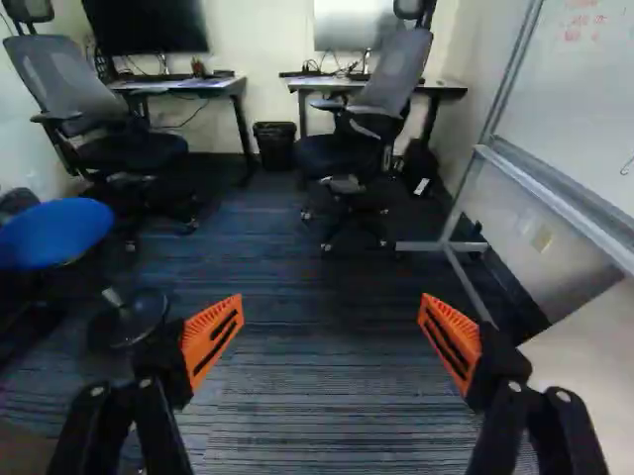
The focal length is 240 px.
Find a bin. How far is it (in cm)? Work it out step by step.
Position in the image: (275, 143)
Edges: (274, 122), (274, 170)
Size in the image = 170 - 122 = 48 px
Actual size ≈ 41.8 cm
Depth = focal length * actual size / size in the image = 240 * 41.8 / 48 = 209.0 cm
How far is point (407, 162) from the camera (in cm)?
212.9
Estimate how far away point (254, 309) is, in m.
1.139
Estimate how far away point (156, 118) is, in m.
2.220
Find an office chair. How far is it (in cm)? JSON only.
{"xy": [352, 130], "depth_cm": 143.5}
